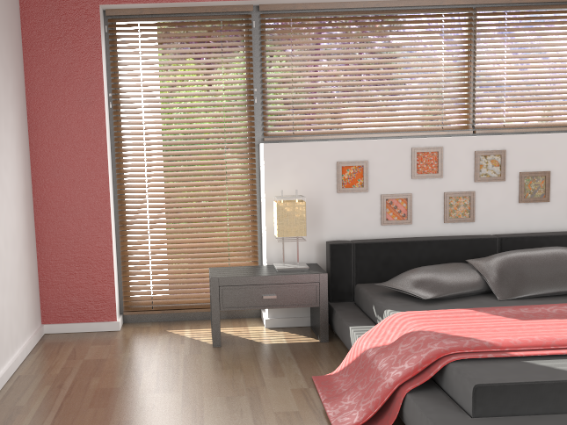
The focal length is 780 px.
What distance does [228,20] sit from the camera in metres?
5.20

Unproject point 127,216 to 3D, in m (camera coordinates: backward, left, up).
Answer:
(-5.22, 1.05, -0.03)

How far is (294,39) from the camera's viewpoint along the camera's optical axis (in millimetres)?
5306

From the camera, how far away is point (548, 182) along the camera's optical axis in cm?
523

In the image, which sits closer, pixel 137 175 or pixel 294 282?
pixel 294 282

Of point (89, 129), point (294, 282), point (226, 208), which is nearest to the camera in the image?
point (294, 282)

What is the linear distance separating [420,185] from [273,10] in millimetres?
1491

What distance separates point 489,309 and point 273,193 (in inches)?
64.8

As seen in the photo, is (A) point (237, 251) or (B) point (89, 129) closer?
(B) point (89, 129)

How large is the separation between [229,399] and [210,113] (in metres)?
2.22

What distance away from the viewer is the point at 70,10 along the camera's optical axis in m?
4.89

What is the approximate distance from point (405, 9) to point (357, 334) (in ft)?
7.77

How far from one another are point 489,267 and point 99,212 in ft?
7.98

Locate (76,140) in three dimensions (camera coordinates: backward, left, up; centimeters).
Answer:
(-496, 133, 46)

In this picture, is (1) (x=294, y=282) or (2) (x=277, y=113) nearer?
(1) (x=294, y=282)

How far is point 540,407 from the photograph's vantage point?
2901 millimetres

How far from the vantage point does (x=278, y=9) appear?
204 inches

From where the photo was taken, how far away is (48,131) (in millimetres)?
4933

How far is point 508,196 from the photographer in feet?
17.1

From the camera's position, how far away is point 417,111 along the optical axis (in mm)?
5442

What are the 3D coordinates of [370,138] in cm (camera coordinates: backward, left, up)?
(-539, -58, 50)

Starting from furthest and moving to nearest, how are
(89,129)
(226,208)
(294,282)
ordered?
(226,208) > (89,129) > (294,282)

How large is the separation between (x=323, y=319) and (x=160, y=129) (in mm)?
1706
